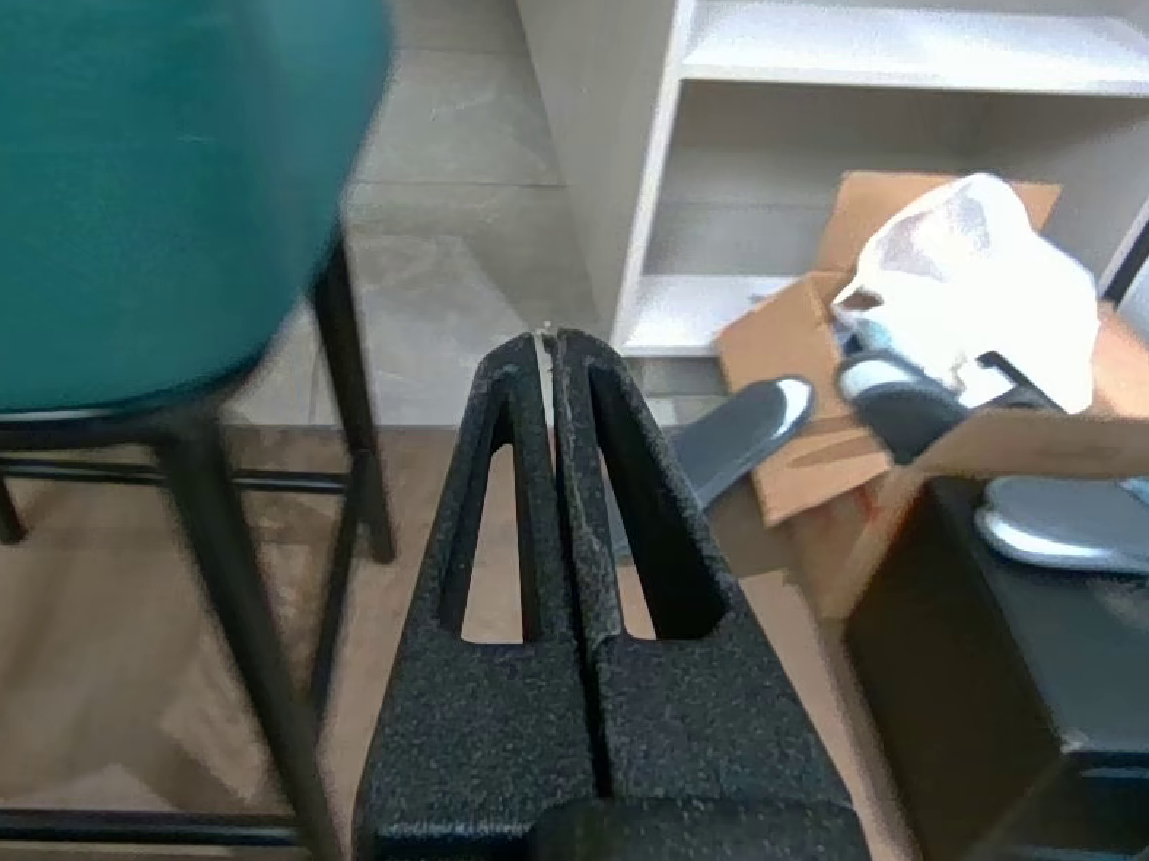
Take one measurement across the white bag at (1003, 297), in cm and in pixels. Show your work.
Actual span ≈ 22.6 cm
Edges: (875, 233), (1094, 344)
Apparent span = √((1094 − 875)² + (344 − 233)²) = 246 px
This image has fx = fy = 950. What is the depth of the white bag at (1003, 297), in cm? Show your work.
Distance = focal length × actual span ÷ apparent span = 950 × 22.6 ÷ 246 = 87.3 cm
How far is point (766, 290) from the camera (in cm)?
119.1
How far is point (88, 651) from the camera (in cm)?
88.7
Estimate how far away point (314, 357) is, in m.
1.21
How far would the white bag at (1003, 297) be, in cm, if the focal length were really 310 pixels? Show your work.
Distance = focal length × actual span ÷ apparent span = 310 × 22.6 ÷ 246 = 28.5 cm
